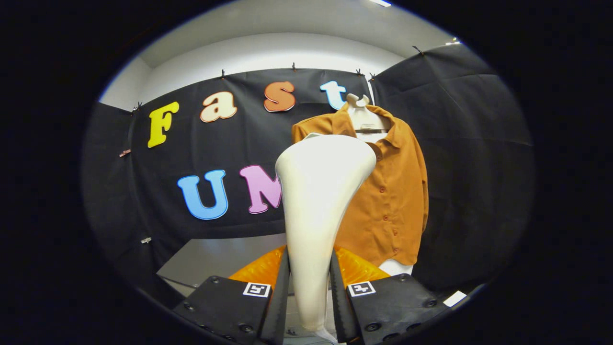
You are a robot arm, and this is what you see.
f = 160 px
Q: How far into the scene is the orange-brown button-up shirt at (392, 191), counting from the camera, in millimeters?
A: 423
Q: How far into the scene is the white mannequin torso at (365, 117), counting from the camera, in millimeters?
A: 411
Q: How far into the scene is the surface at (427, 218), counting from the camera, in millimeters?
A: 774
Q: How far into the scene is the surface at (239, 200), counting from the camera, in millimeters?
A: 832
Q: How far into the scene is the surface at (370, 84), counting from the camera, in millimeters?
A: 1060
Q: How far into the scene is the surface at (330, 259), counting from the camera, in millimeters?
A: 108
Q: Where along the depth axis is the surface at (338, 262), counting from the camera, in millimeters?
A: 99
